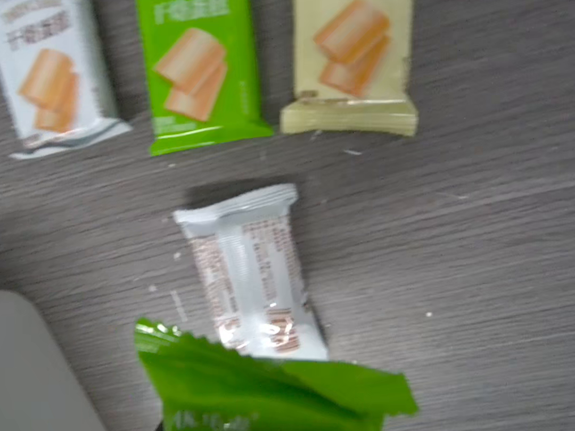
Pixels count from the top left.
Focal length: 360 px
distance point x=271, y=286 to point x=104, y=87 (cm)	10.9
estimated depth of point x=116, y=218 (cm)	17.7
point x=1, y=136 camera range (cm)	17.4
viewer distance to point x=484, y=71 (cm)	15.3
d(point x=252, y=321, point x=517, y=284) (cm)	12.3
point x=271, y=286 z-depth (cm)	16.1
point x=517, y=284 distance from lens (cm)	16.7
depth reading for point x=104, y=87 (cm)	15.4
